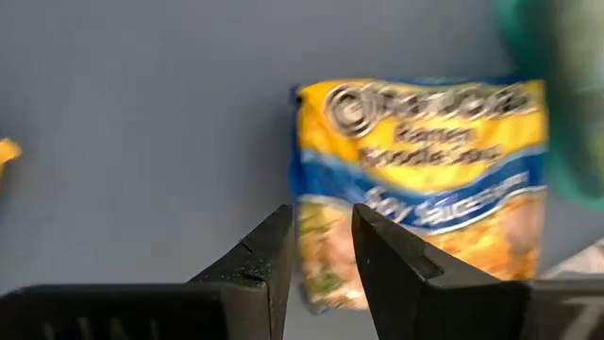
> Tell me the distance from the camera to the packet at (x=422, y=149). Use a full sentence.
The camera sees the packet at (x=422, y=149) at a depth of 13.0 cm.
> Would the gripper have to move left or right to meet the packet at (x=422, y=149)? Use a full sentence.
In this image, the packet at (x=422, y=149) sits on the gripper's right.
